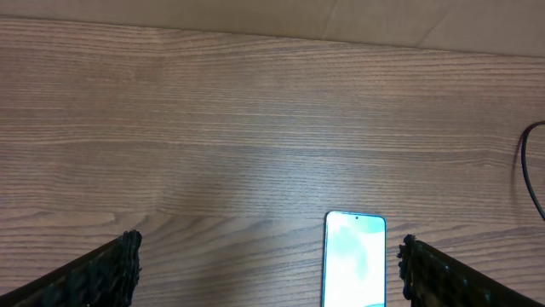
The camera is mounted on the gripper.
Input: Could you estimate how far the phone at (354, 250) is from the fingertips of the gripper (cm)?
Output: 27.1
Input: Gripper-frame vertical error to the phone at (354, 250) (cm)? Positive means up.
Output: -17.9
